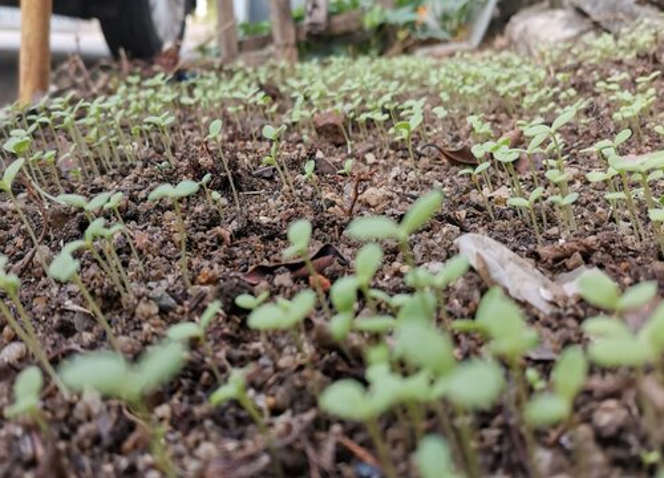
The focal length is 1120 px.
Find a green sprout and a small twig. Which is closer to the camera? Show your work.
Green sprout: at (177, 207), depth ~ 36.3 cm
Small twig: at (41, 238), depth ~ 40.0 cm
Depths: 36.3 < 40.0
Closer to the camera: green sprout
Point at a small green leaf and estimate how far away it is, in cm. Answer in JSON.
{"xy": [97, 373], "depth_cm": 25.3}
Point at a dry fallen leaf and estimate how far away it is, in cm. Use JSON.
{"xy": [510, 271], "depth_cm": 34.9}
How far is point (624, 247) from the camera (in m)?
0.37
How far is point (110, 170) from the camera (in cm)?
52.7
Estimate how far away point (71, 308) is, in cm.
36.2
